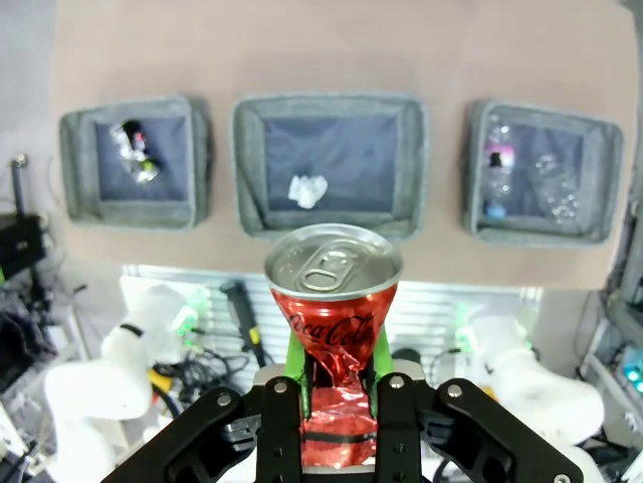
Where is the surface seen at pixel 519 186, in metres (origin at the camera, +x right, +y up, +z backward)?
(0.351, 0.115, -0.569)

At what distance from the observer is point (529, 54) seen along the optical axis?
1.615ft

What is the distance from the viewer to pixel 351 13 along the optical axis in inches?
19.84

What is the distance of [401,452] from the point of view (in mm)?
78

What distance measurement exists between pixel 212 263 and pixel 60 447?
47.1cm

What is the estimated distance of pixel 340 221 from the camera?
0.621m

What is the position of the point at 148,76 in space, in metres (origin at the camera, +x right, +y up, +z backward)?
(-0.308, 0.317, -0.564)

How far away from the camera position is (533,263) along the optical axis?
0.622 m

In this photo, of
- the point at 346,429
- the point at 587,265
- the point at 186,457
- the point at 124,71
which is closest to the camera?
the point at 186,457

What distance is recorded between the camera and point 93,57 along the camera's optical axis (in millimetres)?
552

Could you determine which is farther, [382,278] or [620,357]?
[620,357]

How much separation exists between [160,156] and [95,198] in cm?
18.1

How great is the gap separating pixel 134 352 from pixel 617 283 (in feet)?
7.023

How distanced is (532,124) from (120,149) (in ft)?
2.441

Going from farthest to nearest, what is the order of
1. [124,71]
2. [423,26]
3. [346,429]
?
[124,71], [423,26], [346,429]

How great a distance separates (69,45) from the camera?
1.783 feet

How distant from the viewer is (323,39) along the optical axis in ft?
1.718

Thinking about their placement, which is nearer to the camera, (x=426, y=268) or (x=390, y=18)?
(x=390, y=18)

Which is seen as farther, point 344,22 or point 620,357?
point 620,357

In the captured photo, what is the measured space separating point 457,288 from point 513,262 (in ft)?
0.641

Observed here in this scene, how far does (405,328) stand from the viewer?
0.861 metres

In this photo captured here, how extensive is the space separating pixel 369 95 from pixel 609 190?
18.00 inches

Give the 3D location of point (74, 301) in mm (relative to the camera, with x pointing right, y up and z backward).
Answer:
(-1444, -288, -1837)
